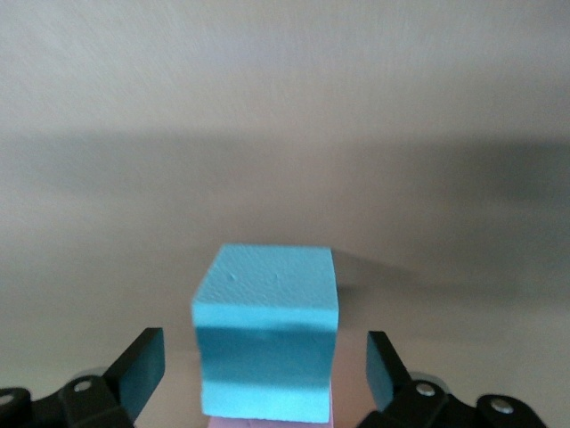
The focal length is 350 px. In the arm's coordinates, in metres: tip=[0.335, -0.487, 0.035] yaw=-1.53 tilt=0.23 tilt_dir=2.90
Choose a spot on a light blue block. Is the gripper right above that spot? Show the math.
Light blue block: at (268, 333)
Where the gripper would land: (266, 348)
Offset right in the picture ≈ 0.005 m
Offset up in the picture ≈ 0.022 m
Picture right, in the arm's axes = (cos(yaw), sin(yaw)) = (cos(-1.53), sin(-1.53)) = (0.041, -0.999)
Picture up, in the arm's axes = (-sin(yaw), cos(yaw)) = (0.999, 0.041)
Move = offset right × picture right + offset up × picture up = 0.005 × (0.041, -0.999) + 0.022 × (0.999, 0.041) = (0.022, -0.004) m
Target = tip + move = (0.335, -0.487) + (0.022, -0.004) = (0.357, -0.491) m
Length of the move = √(0.022² + (-0.004)²) = 0.022 m
Lined up (within 0.02 m)? 0.022 ≥ 0.02, so no
